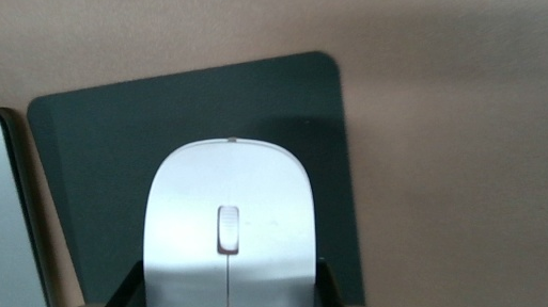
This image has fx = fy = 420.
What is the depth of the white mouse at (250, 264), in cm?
13.6
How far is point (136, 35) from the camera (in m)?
0.202
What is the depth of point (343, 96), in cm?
19.9
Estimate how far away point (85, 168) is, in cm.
22.3
